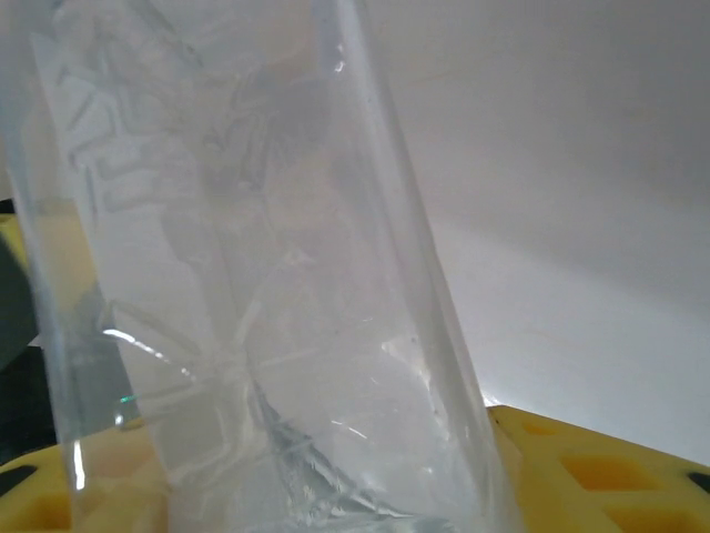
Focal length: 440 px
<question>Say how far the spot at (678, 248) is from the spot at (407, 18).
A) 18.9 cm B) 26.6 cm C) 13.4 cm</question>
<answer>A</answer>
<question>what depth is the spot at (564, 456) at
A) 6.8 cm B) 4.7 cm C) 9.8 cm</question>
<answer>A</answer>
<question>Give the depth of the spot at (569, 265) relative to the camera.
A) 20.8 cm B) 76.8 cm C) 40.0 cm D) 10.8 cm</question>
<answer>A</answer>
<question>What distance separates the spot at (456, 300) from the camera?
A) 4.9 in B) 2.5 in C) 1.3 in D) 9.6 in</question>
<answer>D</answer>
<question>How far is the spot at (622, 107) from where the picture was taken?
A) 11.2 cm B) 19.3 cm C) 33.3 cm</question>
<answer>B</answer>
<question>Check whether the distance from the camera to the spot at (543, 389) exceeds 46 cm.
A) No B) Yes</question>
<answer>A</answer>
